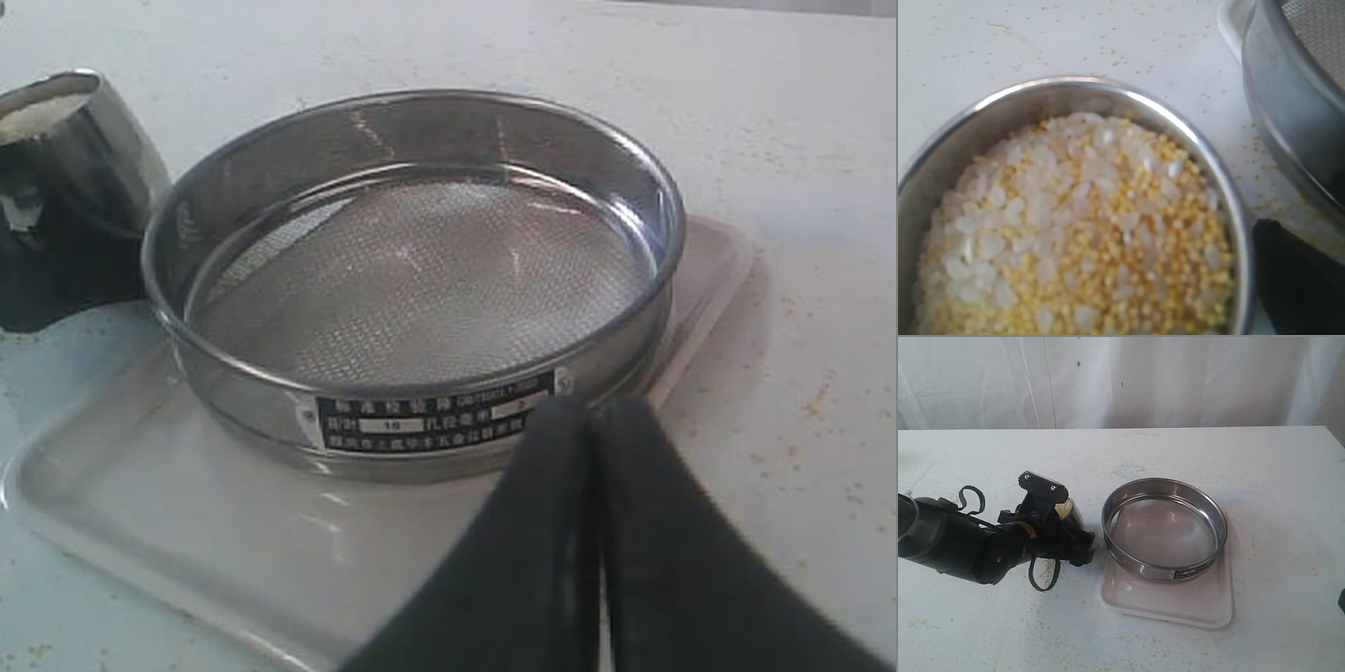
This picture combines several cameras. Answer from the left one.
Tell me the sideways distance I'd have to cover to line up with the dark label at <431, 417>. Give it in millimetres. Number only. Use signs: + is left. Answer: 44
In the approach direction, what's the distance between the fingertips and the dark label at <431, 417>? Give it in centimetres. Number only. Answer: 17.6
